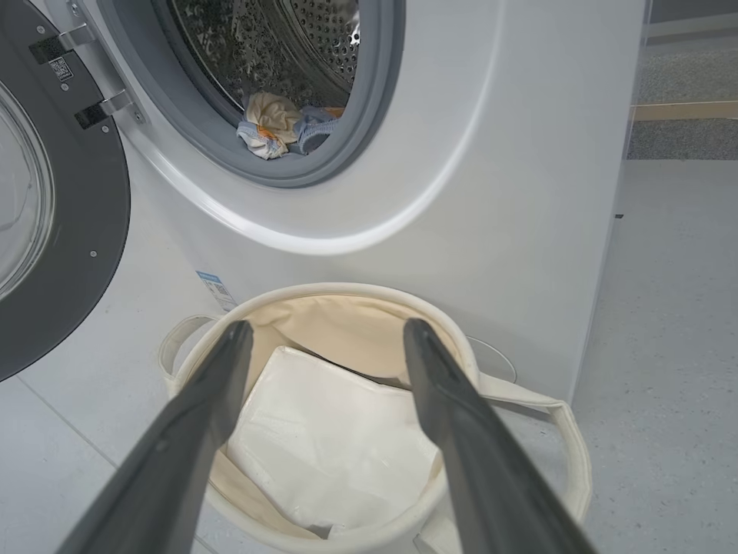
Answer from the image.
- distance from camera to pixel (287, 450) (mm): 425
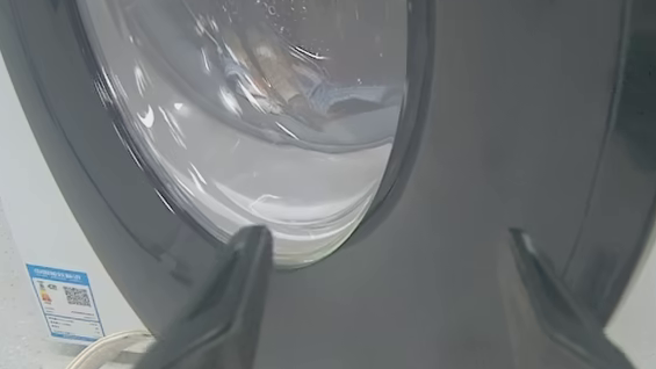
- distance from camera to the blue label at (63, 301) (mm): 668
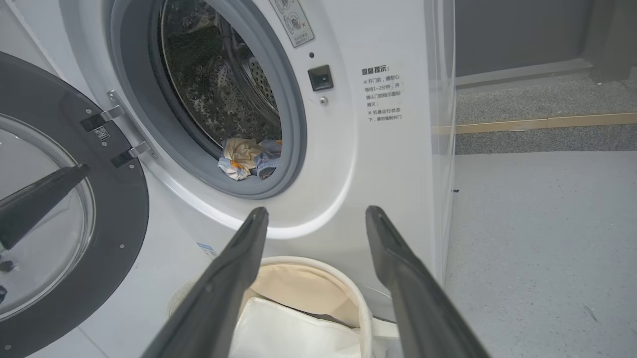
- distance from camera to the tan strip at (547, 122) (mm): 719
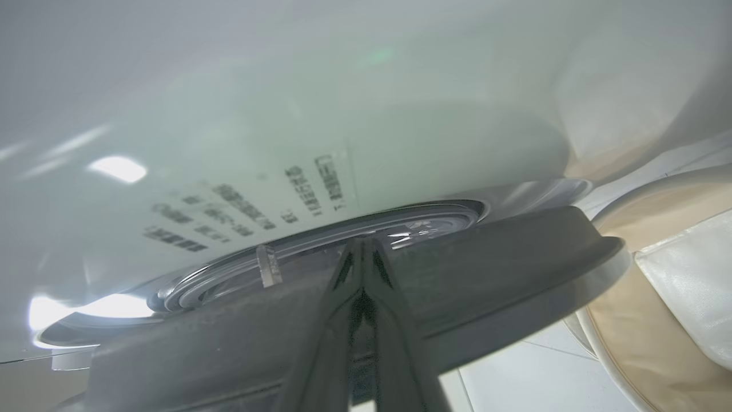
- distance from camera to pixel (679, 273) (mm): 308
